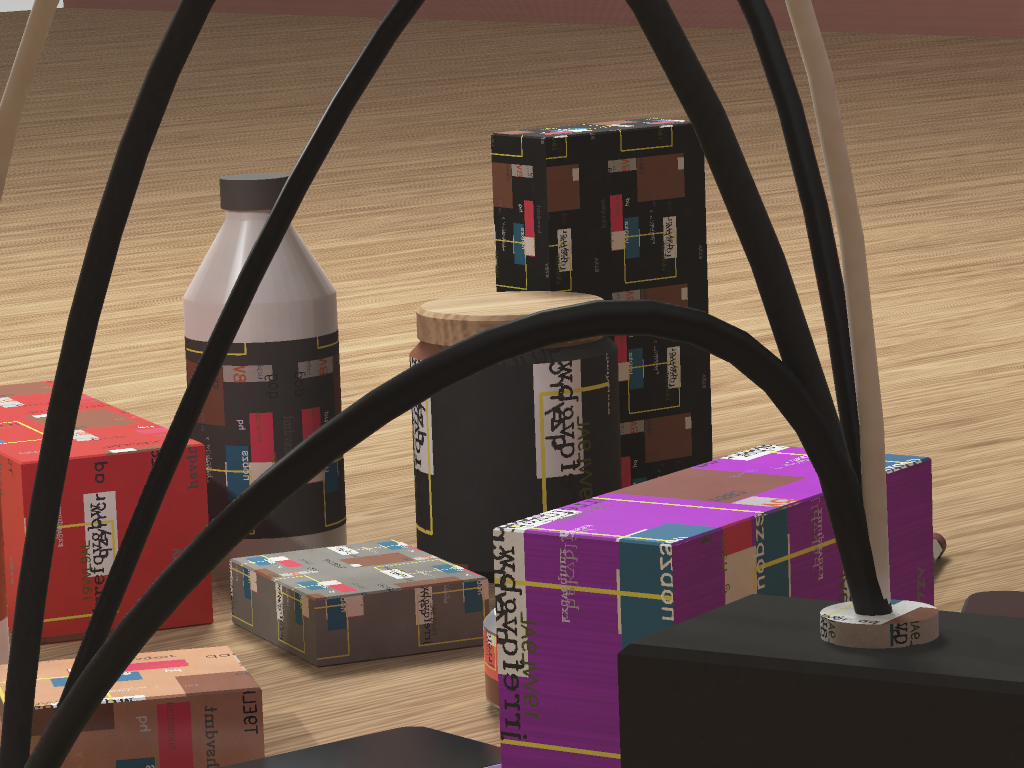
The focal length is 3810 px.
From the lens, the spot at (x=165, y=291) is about 2.60 meters away.
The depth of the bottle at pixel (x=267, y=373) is 1.61 meters.
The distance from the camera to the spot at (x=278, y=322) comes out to 1.61 meters.
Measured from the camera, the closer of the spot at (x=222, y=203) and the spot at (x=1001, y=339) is the spot at (x=222, y=203).
